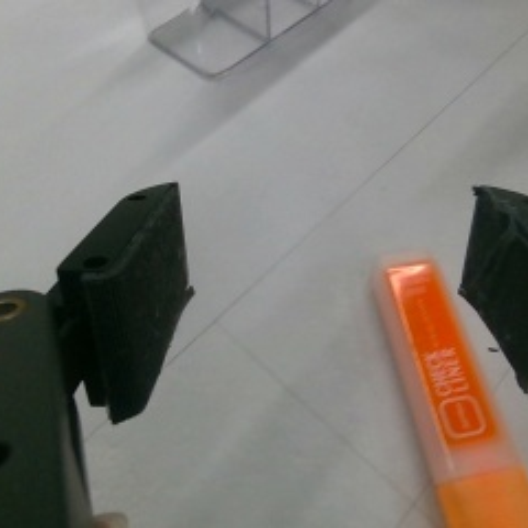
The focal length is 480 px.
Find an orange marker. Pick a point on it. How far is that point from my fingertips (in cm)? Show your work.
Where the fingertips would meet: at (316, 243), depth ≈ 10.8 cm
Orange marker: at (487, 500), depth ≈ 13.5 cm
Ahead = object depth - fingertip depth = 13.5 - 10.8 = 2.7 cm
Right of the fingertips ≈ 5.0 cm
Down from the fingertips ≈ 7.2 cm
Distance = √(ahead² + right² + down²) = √(2.7² + 5.0² + 7.2²) = 9.2 cm
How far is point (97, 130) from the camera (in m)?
0.233
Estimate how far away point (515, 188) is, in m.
0.213
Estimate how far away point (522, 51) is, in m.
0.261
